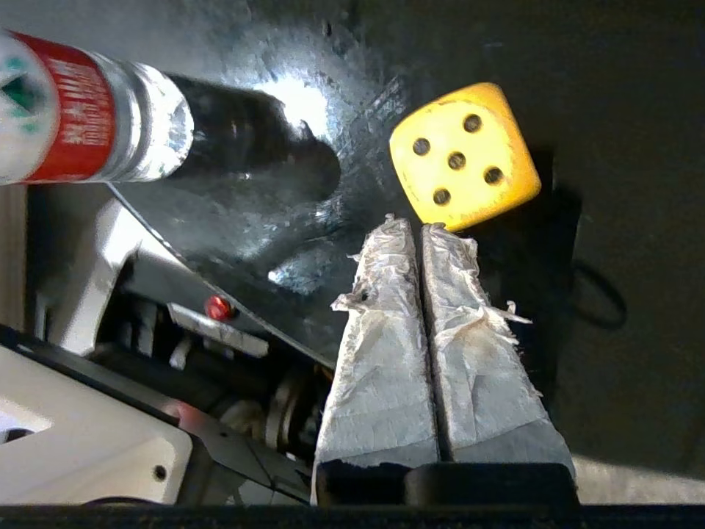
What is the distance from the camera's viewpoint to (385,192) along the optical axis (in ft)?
0.828

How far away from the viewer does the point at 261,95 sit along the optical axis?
0.269 metres

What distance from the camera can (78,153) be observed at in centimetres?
21.6

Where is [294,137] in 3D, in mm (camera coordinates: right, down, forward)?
(-32, -71, 266)

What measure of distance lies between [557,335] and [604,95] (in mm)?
115

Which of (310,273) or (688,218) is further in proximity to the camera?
(310,273)

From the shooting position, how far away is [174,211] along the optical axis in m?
0.301

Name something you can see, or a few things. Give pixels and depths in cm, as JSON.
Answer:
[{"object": "yellow die", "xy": [464, 156], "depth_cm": 19.1}]

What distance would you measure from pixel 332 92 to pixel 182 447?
0.269 metres

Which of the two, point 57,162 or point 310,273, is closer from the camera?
point 57,162

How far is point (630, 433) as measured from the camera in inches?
8.82

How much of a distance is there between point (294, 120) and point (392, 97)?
0.058 meters

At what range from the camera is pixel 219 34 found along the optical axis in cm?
27.3

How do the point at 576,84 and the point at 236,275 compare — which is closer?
the point at 576,84

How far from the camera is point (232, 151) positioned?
0.281m

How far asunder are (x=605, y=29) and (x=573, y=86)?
1.06 inches

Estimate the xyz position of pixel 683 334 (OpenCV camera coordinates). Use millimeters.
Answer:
(153, 33, 211)

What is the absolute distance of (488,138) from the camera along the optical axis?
7.26 inches
